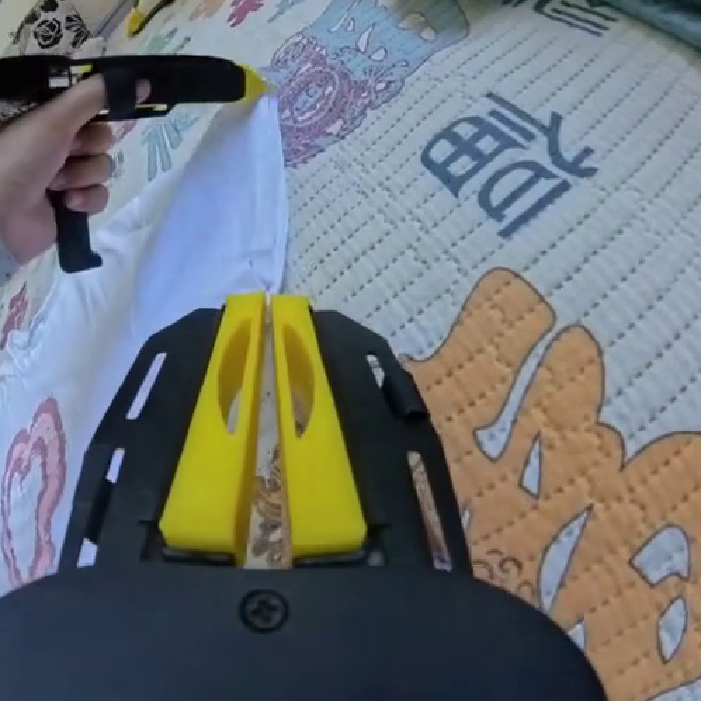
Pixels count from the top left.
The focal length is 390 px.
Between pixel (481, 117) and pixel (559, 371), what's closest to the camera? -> pixel (559, 371)
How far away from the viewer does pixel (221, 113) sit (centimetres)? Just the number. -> 31
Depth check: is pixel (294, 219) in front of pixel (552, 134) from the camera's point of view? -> No
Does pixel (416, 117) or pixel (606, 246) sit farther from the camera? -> pixel (416, 117)
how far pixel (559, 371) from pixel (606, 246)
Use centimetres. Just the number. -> 5
